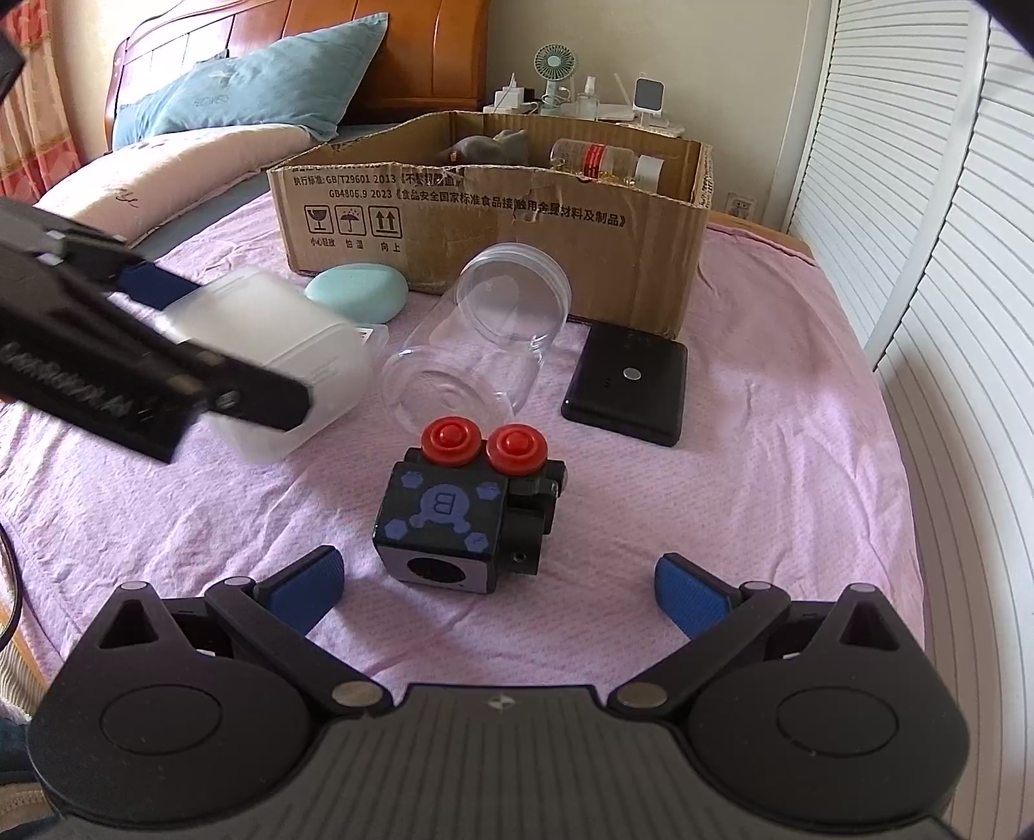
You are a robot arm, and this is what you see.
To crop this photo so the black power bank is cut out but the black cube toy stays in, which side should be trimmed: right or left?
Right.
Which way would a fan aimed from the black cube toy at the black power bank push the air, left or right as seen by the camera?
Right.
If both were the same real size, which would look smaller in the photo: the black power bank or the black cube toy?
The black power bank.
